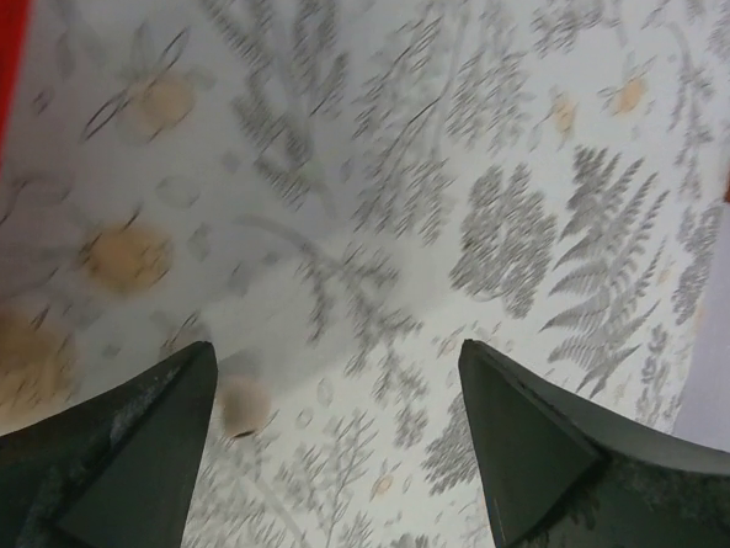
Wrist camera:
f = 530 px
So how far away from us is the point at column 522, row 256 in this picture? Answer: The camera is separated from the point at column 522, row 256 by 0.222 m.
Can you tell if the point at column 475, row 386 is more than 0.06 m away from the camera? Answer: yes
Looking at this photo, what's the depth of the point at column 367, row 480? Answer: The distance between the lens and the point at column 367, row 480 is 0.212 m.
How far is the point at column 229, row 452 to the point at column 314, row 21? Answer: The estimated distance from the point at column 314, row 21 to the point at column 229, row 452 is 0.128 m.
